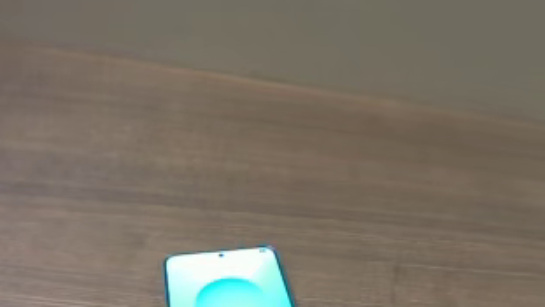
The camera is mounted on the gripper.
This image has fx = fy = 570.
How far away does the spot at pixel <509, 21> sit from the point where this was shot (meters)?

0.570 m.

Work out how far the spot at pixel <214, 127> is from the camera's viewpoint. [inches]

20.8 in.

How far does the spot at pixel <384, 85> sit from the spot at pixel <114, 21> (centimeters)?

29.0 cm.

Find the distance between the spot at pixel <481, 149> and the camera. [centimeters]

54.5 cm.

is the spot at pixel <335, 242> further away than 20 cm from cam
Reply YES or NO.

YES.

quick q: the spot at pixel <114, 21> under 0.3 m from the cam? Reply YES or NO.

NO.

